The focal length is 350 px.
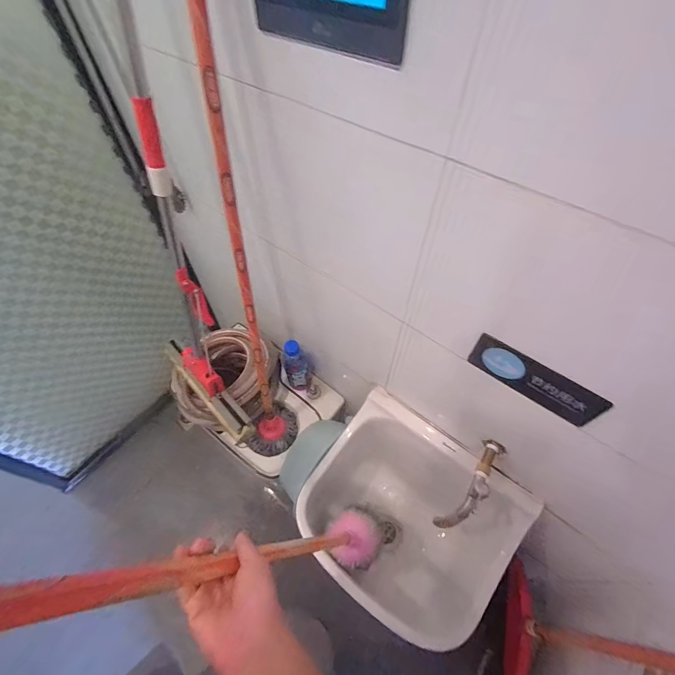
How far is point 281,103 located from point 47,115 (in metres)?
0.60

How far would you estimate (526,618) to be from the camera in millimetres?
817

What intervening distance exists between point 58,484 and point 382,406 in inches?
47.71

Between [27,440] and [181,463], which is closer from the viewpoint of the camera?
[27,440]

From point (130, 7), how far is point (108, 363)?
0.97 meters

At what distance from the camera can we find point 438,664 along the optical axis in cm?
94.1

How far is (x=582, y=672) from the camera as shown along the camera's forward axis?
2.104ft

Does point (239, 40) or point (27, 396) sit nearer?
point (239, 40)

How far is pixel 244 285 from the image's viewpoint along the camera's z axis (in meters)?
0.67

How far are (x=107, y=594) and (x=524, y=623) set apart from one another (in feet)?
3.08

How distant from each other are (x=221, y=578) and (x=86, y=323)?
942 millimetres

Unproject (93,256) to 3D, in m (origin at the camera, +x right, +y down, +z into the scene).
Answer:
(-0.674, -0.226, 0.948)

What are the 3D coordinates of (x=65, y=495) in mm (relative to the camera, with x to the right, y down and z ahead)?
(-989, 570, 1260)

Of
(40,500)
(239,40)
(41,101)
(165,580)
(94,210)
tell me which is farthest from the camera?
(40,500)

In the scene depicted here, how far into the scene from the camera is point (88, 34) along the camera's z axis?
2.191ft

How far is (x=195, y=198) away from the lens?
903 millimetres

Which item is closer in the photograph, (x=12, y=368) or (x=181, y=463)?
(x=12, y=368)

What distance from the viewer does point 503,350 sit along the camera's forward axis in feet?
1.71

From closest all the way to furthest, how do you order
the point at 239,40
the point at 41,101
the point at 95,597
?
1. the point at 95,597
2. the point at 239,40
3. the point at 41,101

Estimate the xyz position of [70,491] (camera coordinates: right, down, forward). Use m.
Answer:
(-0.979, 0.561, 1.268)

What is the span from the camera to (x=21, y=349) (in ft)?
2.96

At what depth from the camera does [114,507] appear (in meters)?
1.36

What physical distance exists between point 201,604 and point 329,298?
0.61m
